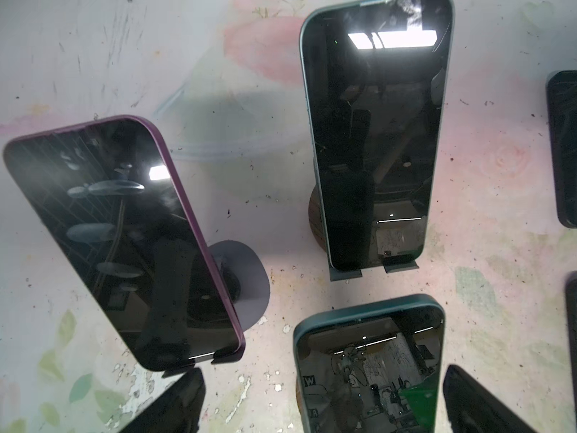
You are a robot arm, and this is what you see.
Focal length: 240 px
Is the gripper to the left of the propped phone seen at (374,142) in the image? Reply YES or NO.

YES.

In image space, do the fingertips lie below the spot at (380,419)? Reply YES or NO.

NO.

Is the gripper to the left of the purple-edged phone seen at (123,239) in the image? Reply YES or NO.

NO.

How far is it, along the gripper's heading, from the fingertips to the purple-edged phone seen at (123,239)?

2.3in.

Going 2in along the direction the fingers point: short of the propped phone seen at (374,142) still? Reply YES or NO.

YES.

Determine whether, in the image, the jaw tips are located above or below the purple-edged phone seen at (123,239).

Below.

